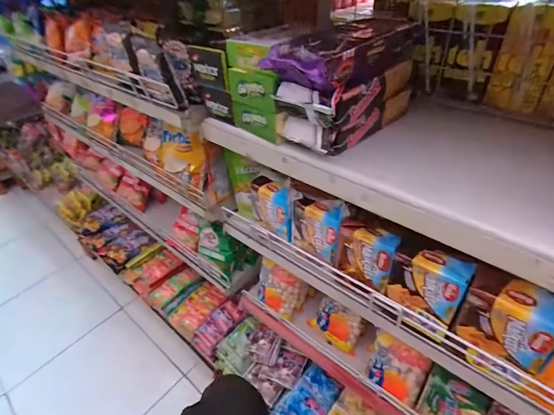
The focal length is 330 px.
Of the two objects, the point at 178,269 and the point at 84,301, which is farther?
the point at 84,301

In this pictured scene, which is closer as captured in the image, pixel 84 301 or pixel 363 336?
pixel 363 336

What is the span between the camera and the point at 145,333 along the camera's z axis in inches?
50.04

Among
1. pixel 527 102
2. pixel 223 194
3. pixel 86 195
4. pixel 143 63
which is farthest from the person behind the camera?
pixel 86 195

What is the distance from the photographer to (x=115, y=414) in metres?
1.206

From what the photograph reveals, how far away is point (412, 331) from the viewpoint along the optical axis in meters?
0.430

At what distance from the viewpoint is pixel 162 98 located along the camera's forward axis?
52.9 centimetres

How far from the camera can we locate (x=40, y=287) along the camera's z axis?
1333 mm

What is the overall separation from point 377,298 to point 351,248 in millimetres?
76

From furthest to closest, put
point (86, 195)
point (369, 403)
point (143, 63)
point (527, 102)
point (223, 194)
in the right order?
1. point (86, 195)
2. point (369, 403)
3. point (223, 194)
4. point (143, 63)
5. point (527, 102)

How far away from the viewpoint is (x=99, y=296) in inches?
61.75

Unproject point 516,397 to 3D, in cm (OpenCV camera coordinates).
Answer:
(26.9, 21.4, 37.0)

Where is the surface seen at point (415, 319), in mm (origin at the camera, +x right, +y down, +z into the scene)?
(174, 141, 414)

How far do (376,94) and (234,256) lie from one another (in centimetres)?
54.4

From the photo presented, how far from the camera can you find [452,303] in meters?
0.361

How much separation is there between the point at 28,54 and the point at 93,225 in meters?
0.620

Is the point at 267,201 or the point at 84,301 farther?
the point at 84,301

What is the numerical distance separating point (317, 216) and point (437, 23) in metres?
0.324

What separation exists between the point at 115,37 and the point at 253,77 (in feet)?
0.975

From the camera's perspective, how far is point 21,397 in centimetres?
102.6

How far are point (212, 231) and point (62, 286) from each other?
1.045 metres

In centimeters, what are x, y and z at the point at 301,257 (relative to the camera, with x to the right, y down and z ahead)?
(3.9, 7.9, 51.9)

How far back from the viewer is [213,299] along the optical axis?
41.18 inches
